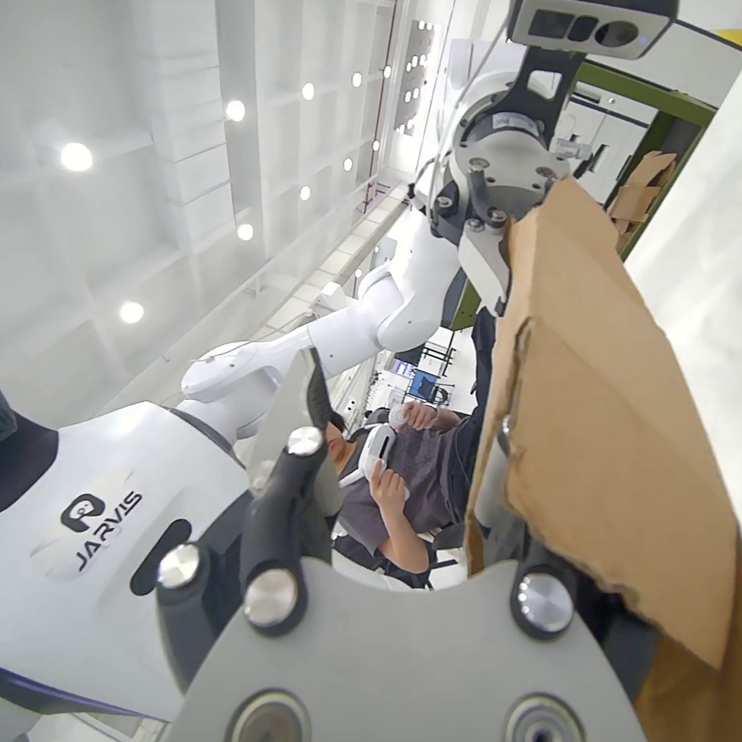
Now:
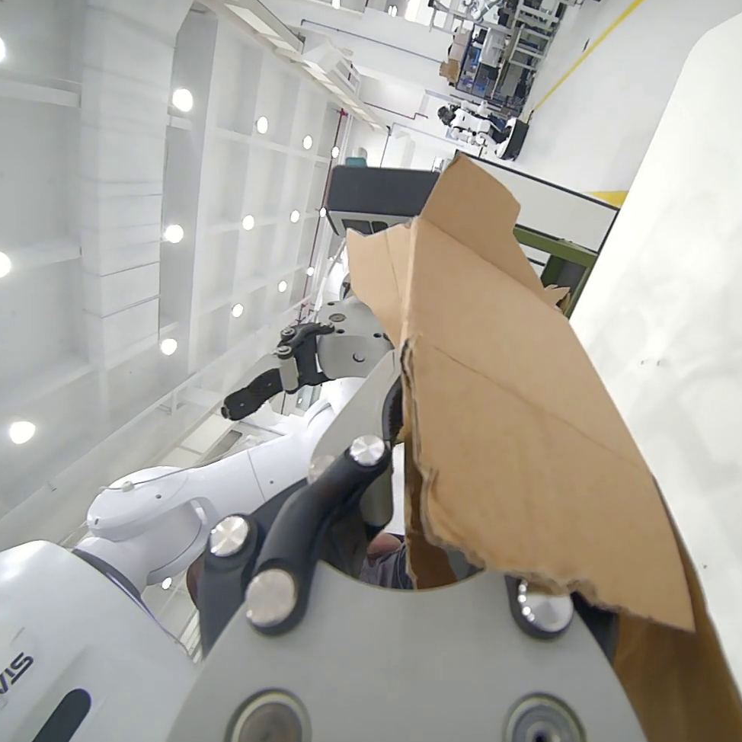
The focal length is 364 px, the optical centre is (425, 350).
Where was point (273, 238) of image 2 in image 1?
[335, 108]
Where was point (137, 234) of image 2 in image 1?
[201, 114]
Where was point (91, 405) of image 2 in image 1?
[188, 287]
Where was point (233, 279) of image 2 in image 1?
[298, 159]
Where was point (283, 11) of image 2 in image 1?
out of view
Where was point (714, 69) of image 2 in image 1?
out of view
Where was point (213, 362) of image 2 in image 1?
[288, 246]
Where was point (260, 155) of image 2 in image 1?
[315, 5]
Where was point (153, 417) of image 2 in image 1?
[241, 297]
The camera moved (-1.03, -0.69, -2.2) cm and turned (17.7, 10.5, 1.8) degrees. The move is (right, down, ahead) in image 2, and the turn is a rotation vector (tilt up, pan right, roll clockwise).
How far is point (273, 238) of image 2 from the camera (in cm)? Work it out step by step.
In image 1: (335, 108)
Lens distortion: too large to triangulate
Depth by eye ≈ 628.3 cm
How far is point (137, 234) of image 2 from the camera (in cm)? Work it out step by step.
In image 1: (201, 114)
Lens distortion: too large to triangulate
Depth by eye ≈ 415.2 cm
